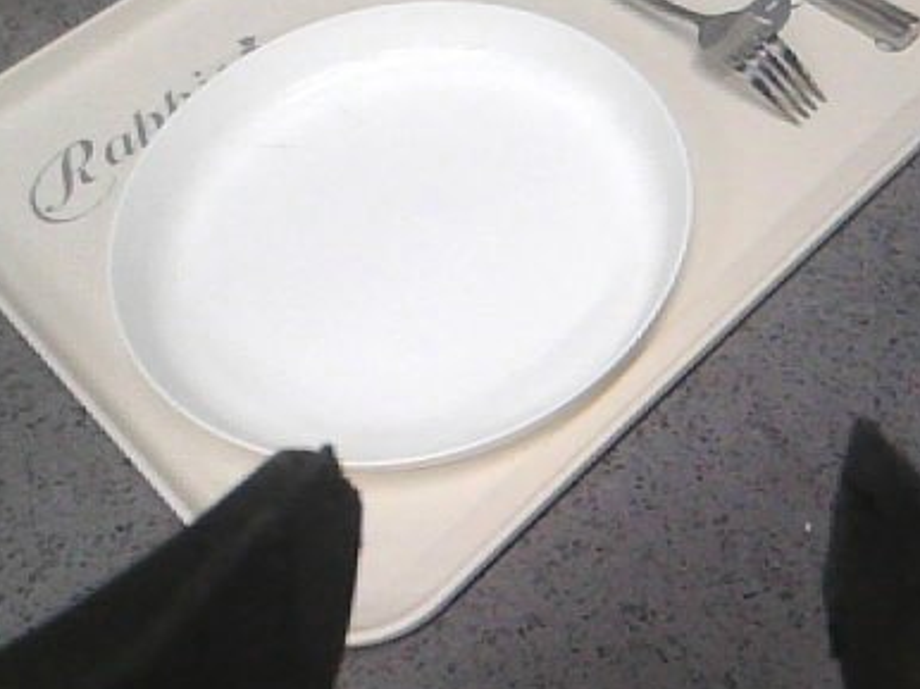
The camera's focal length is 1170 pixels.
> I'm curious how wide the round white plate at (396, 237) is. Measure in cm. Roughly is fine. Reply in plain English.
The round white plate at (396, 237) has a width of 18 centimeters.
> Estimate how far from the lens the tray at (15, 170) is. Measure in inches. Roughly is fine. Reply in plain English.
The distance from the camera to the tray at (15, 170) is 16 inches.
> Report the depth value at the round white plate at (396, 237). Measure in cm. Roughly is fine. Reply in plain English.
The estimated depth of the round white plate at (396, 237) from the camera is 38 centimeters.
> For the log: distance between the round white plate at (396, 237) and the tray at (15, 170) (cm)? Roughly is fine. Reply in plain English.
The vector from the round white plate at (396, 237) to the tray at (15, 170) has a length of 15 centimeters.
